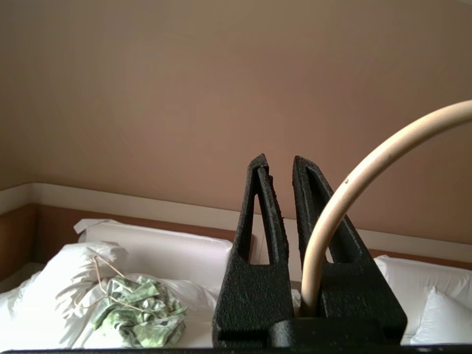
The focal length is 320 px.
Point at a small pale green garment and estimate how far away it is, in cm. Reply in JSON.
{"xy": [148, 327], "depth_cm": 91.8}
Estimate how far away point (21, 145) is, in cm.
150.3
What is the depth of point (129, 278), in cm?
112.3
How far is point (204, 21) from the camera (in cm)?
149.9
